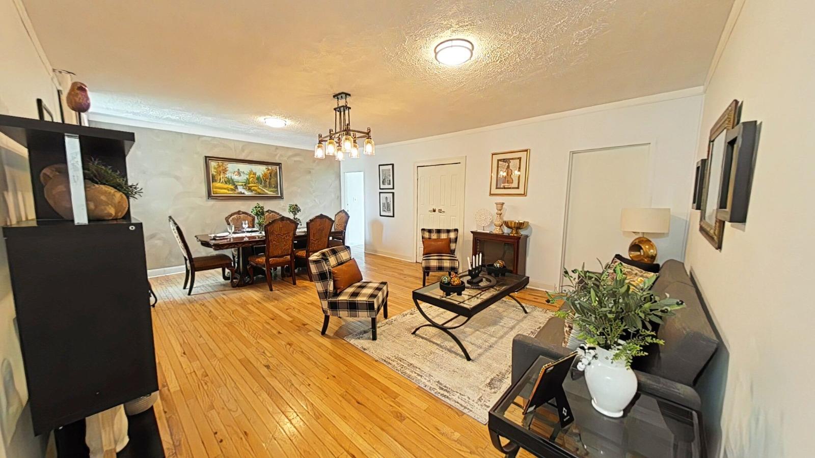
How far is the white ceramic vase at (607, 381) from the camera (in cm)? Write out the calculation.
Opposite edges: (584, 344), (613, 418)
Physical size ≈ 30.0 cm
Size in pixels = √((613 − 584)² + (418 − 344)²) = 79 px
Focal length ≈ 280 px
Depth = focal length × physical size ÷ size in pixels = 280 × 30.0 ÷ 79 = 106.3 cm
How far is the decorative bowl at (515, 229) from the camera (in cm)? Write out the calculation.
Opposite edges: (503, 223), (529, 224)
Physical size ≈ 37.3 cm
Size in pixels = √((529 − 503)² + (224 − 223)²) = 26 px
Depth = focal length × physical size ÷ size in pixels = 280 × 37.3 ÷ 26 = 401.7 cm
